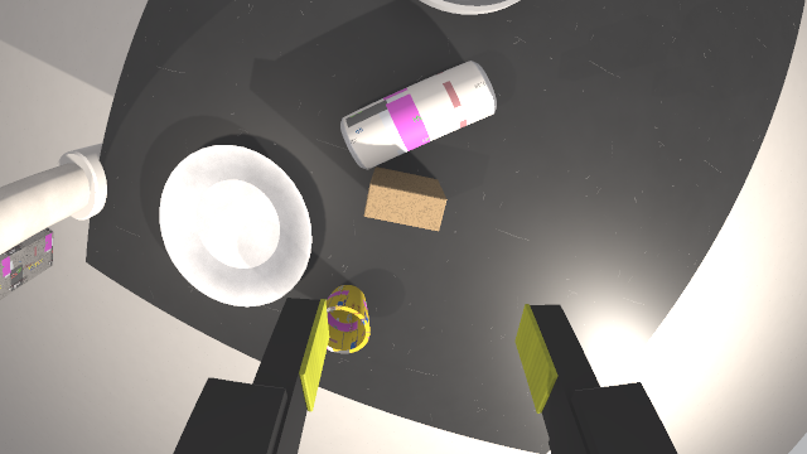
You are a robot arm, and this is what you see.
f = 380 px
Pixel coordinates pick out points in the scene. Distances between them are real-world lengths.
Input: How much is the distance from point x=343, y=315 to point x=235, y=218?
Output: 16.2 centimetres
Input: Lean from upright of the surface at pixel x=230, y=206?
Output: 90 deg
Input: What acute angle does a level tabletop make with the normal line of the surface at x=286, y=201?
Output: 62 deg
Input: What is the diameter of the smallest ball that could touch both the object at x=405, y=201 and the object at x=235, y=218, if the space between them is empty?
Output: 6.1 centimetres
